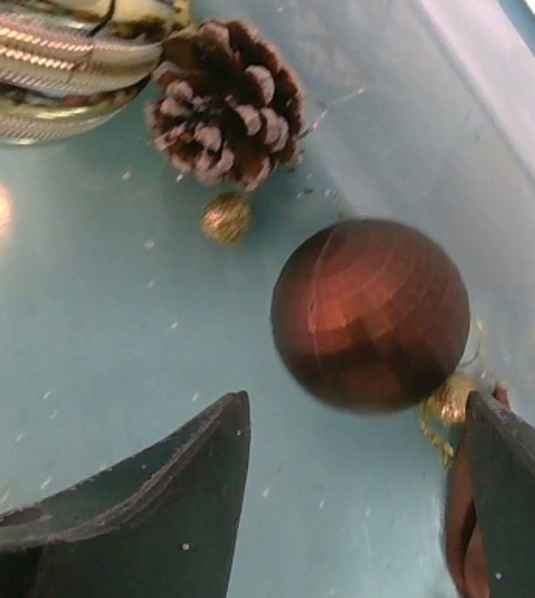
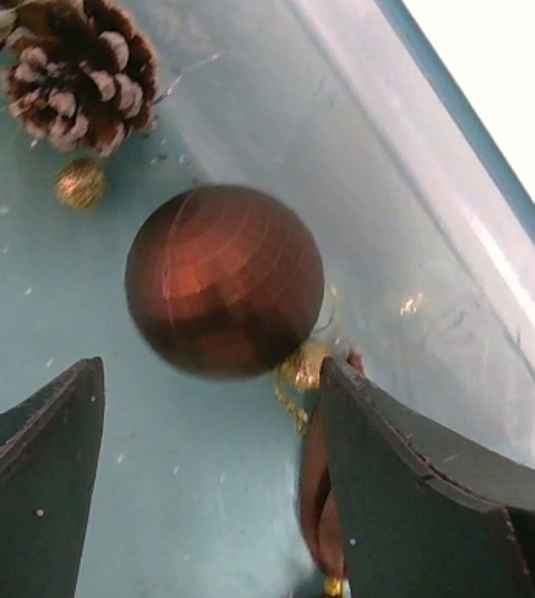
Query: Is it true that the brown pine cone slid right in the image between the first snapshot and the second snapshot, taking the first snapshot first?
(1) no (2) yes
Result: (1) no
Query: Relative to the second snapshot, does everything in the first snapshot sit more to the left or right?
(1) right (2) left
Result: (1) right
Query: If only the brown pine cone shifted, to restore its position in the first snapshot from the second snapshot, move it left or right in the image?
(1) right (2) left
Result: (1) right
